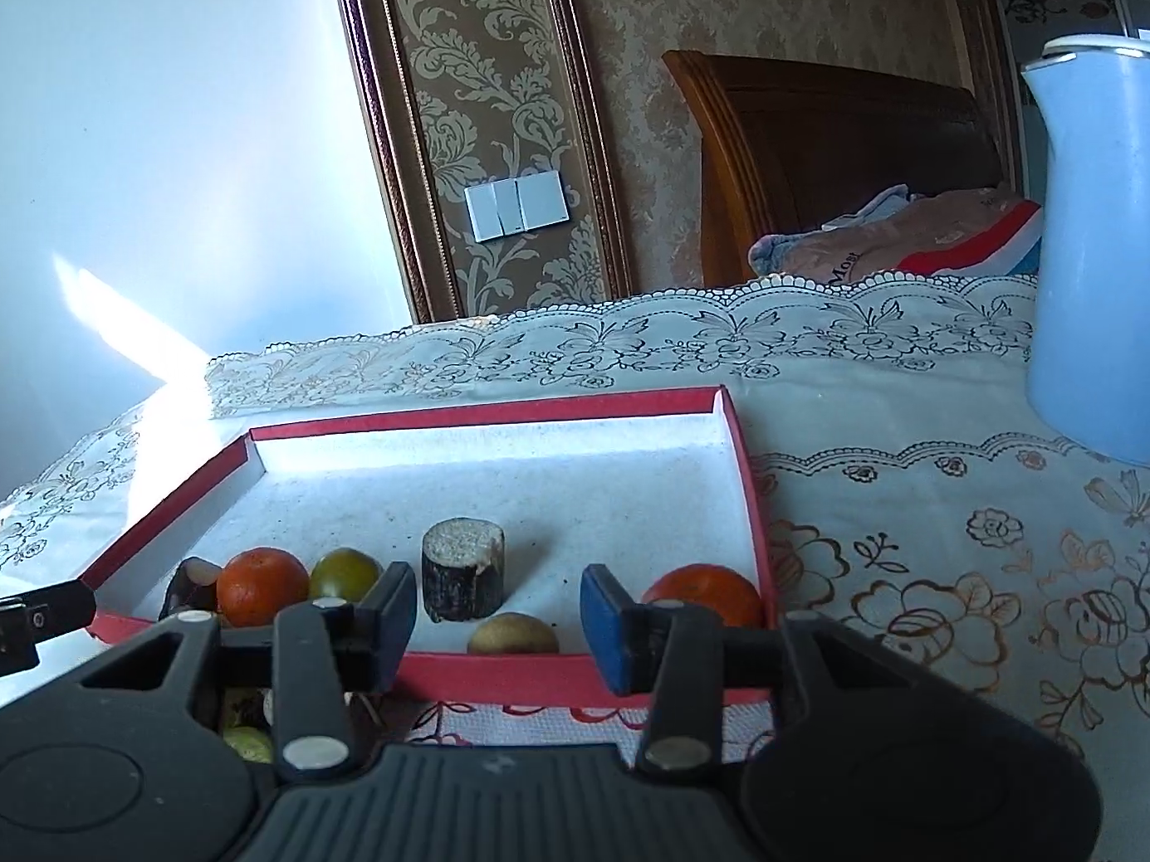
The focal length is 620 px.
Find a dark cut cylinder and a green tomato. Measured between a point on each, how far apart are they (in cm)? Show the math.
Dark cut cylinder: pixel (462, 549), depth ≈ 23.8 cm
Green tomato: pixel (342, 575), depth ≈ 24.4 cm
Offset across the image ≈ 5.2 cm
Depth offset = 24.4 − 23.8 = 0.6 cm
Distance = √(offset across the image² + depth offset²) = √(5.2² + 0.6²) = 5.2 cm
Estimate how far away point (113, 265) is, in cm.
78.1
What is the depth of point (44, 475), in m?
0.537
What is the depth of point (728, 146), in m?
1.048
